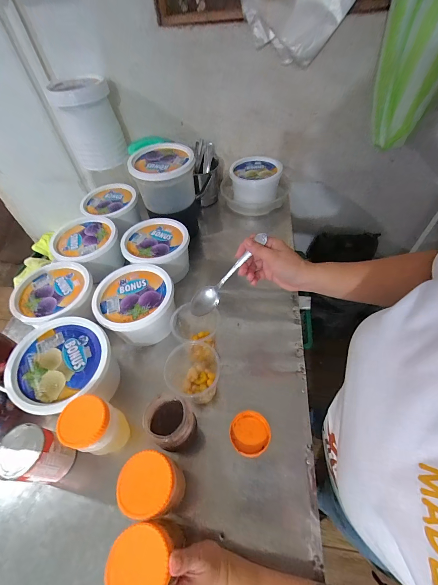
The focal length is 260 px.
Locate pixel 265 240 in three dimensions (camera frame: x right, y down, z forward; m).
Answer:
(0.078, -0.086, 0.433)

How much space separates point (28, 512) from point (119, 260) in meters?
0.548

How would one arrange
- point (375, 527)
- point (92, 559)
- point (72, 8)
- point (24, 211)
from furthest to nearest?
point (24, 211) → point (72, 8) → point (92, 559) → point (375, 527)

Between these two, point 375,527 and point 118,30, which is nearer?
point 375,527

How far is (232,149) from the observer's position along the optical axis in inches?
40.74

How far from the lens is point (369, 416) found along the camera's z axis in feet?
0.814

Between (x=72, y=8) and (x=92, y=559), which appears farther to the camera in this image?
(x=72, y=8)

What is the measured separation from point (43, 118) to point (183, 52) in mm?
626

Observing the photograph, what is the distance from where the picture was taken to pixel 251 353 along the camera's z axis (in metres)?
0.586

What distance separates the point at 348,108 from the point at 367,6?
0.991 feet

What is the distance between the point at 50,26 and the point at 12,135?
480 mm

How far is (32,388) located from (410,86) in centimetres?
106.1

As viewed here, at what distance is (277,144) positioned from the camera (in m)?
1.079

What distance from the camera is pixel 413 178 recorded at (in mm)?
1063

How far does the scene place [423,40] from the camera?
1.921 ft

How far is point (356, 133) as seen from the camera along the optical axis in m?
0.927

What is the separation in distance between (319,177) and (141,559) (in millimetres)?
1223

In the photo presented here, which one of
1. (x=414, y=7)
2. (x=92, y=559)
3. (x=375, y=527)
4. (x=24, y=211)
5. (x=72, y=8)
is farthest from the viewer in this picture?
(x=24, y=211)

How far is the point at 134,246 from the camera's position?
0.680m

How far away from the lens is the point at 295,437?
0.484 meters

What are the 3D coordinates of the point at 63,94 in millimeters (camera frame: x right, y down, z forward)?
(-456, -581, 765)

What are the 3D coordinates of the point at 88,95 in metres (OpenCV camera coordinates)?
(-0.405, -0.609, 0.805)
